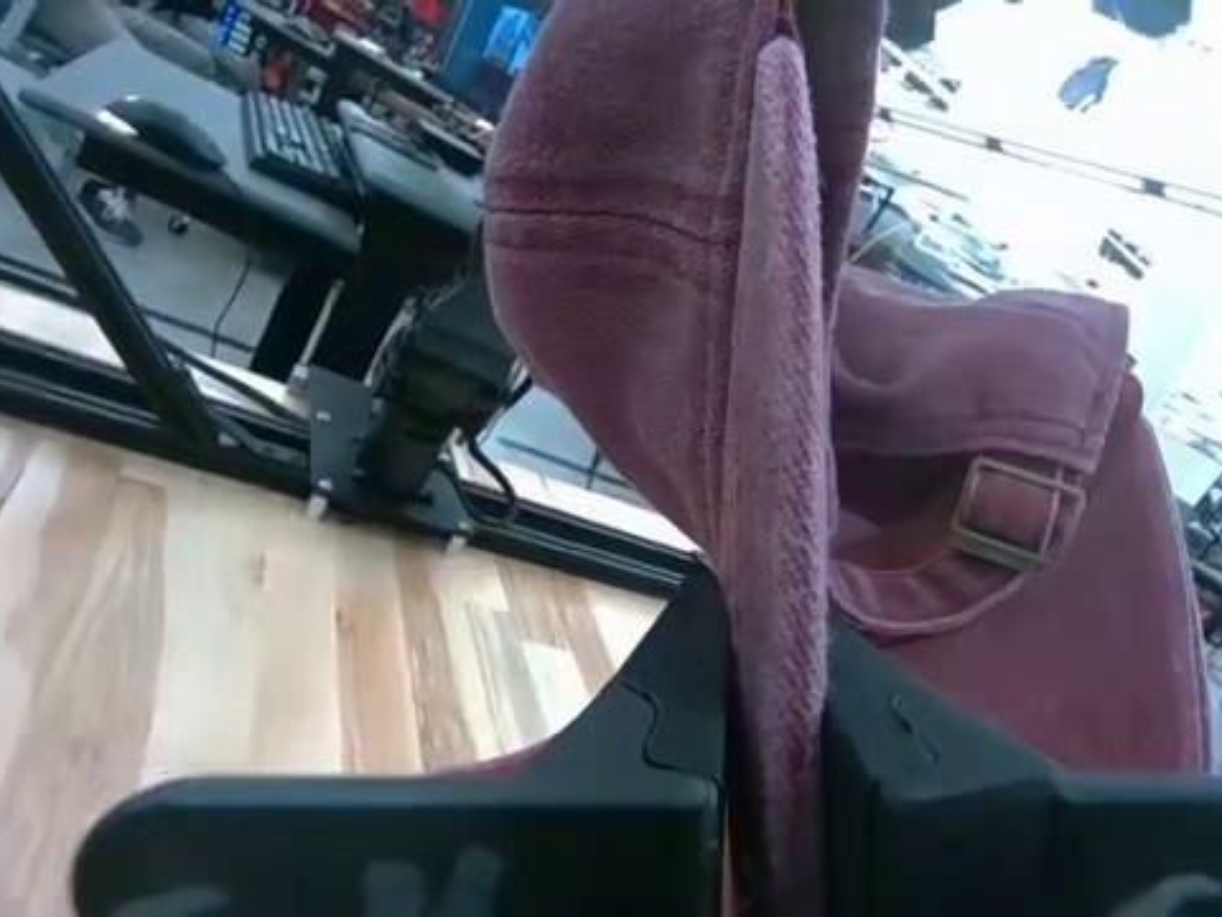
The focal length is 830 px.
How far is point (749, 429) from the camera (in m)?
0.086
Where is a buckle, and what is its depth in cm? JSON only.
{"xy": [1022, 559], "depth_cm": 16.3}
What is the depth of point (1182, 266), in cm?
415.6
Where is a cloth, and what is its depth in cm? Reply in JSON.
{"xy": [647, 258], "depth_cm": 10.6}
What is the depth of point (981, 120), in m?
4.753
